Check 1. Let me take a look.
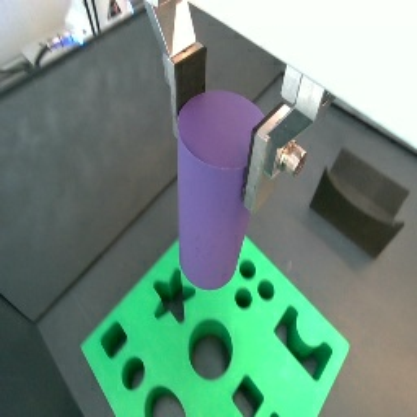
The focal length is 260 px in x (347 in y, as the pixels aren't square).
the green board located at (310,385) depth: 283 millimeters
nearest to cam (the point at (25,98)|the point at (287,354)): The point at (287,354)
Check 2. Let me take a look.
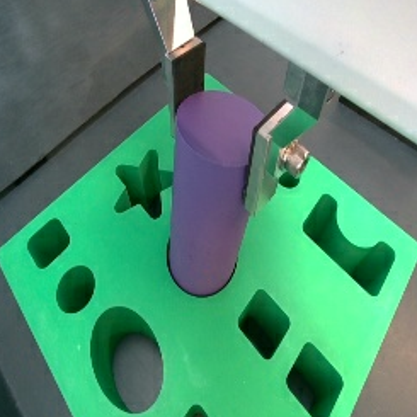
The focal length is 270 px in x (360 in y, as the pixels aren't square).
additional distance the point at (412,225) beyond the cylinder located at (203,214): 124 millimeters
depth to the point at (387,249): 205 millimeters
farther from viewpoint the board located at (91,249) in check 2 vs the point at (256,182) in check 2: The board located at (91,249) in check 2
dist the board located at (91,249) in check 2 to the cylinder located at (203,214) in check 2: 101 millimeters
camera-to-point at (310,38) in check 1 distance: 68 millimeters
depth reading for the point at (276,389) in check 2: 159 millimeters
